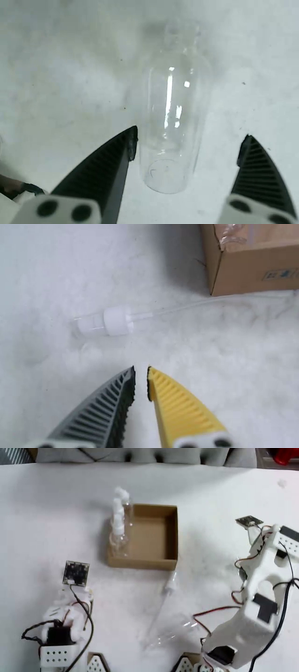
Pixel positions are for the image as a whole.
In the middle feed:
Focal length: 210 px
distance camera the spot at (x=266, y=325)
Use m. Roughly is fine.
0.16
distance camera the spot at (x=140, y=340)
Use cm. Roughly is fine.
17
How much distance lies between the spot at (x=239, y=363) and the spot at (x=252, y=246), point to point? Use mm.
77
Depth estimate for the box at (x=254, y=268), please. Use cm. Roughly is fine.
14
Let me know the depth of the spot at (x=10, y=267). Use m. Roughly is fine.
0.21
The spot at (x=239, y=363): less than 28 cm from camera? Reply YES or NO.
YES
